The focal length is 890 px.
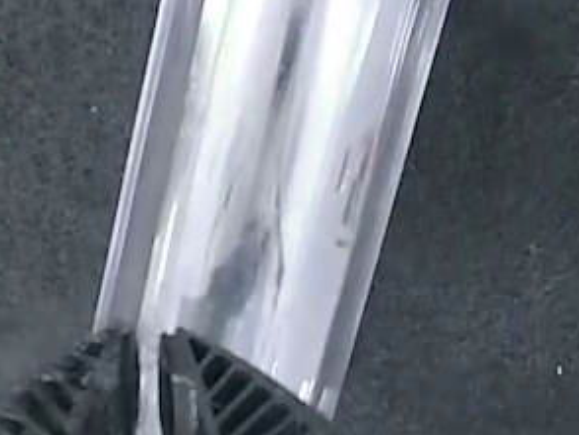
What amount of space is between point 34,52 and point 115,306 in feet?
0.16

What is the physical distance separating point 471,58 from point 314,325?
55 mm

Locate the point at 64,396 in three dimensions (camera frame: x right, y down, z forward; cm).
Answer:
(-2.9, 2.3, 11.4)

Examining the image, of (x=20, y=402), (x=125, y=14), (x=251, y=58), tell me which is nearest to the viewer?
(x=20, y=402)

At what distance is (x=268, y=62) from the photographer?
0.436ft

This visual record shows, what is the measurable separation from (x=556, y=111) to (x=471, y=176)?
1.8cm

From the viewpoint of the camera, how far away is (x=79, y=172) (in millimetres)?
163

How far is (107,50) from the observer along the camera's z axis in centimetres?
16.0

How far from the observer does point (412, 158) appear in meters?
0.17

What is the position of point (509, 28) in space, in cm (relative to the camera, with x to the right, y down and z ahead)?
(3.8, -3.3, 16.2)

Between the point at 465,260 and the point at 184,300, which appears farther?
the point at 465,260

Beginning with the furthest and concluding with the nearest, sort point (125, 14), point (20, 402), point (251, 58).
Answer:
point (125, 14)
point (251, 58)
point (20, 402)

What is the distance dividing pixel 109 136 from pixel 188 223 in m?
0.03

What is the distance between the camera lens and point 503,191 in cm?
16.7

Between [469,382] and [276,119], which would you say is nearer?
[276,119]

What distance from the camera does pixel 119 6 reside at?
0.521ft

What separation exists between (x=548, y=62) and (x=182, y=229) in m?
0.07

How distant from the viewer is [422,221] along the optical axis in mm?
167

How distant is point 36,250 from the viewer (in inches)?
6.51

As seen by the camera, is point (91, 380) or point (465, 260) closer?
point (91, 380)

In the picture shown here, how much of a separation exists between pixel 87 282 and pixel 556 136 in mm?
90

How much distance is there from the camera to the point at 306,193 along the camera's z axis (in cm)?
14.0

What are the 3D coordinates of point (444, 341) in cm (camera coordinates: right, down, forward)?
(2.9, 2.3, 17.1)
